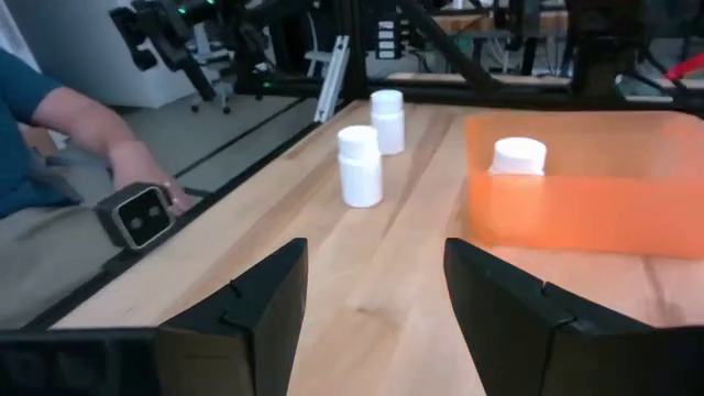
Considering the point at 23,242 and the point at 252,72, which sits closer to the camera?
the point at 23,242

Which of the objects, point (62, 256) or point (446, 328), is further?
point (62, 256)

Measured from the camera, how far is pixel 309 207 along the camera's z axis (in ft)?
1.169

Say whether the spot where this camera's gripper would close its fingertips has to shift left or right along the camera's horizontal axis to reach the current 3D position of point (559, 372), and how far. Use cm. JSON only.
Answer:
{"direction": "right", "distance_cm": 2.4}

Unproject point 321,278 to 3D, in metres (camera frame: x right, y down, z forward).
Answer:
(-0.020, 0.063, 0.271)

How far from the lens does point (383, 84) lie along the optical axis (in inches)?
25.10

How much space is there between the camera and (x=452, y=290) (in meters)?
0.100

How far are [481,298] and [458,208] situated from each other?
25.9 cm

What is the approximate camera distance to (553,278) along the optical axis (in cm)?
25.0

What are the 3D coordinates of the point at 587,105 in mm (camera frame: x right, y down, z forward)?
(325, -123, 483)

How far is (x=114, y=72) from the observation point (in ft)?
10.880

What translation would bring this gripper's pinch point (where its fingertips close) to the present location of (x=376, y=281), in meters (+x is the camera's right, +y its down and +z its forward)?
(0.010, 0.044, 0.155)

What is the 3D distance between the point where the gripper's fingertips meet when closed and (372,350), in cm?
13.0

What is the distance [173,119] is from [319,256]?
3.447m

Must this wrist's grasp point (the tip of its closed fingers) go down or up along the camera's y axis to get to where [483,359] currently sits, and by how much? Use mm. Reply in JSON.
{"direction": "down", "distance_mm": 20}

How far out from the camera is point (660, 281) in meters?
0.240

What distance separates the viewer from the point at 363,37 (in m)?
0.583

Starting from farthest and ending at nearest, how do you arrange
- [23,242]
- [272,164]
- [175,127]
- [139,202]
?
[175,127] → [23,242] → [272,164] → [139,202]

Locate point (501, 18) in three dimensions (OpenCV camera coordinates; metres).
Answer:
(0.163, -0.190, 0.381)

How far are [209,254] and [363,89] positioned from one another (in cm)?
41.9

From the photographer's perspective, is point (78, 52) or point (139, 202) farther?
point (78, 52)

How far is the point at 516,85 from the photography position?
0.552m

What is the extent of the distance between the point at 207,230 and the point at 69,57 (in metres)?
4.072

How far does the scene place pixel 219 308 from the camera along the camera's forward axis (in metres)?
0.064

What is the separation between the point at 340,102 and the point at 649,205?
47.8cm

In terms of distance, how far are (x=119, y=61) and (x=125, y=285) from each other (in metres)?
3.765

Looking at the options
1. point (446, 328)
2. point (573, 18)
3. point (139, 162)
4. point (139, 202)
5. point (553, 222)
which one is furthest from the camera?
point (139, 162)
